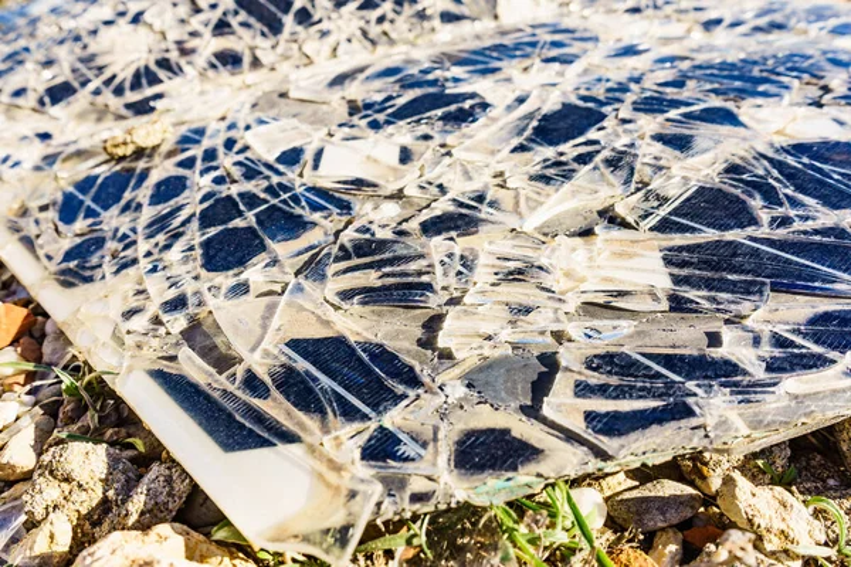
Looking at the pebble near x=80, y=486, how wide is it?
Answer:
The pebble near x=80, y=486: about 4.5 cm.
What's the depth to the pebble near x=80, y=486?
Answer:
Roughly 42.0 cm from the viewpoint.
